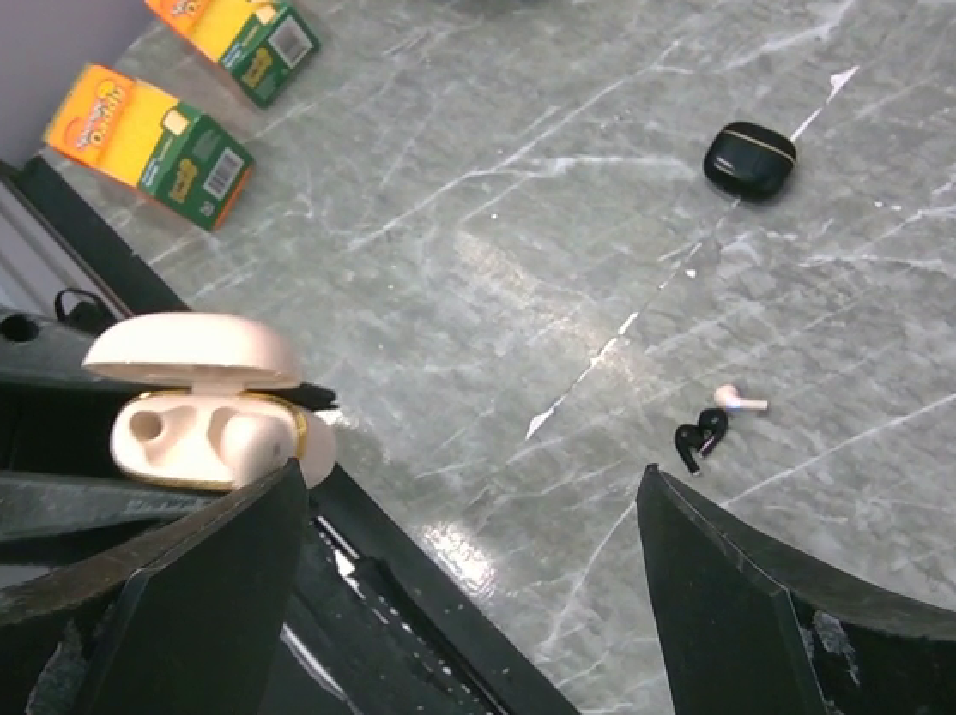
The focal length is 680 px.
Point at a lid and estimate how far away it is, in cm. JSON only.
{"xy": [157, 348], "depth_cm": 15.1}
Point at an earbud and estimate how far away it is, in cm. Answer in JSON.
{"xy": [256, 443], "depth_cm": 14.8}
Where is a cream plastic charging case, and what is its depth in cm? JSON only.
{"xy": [206, 434], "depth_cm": 16.4}
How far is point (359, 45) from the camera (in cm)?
53.4
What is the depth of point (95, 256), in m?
0.57
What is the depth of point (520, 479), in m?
0.44
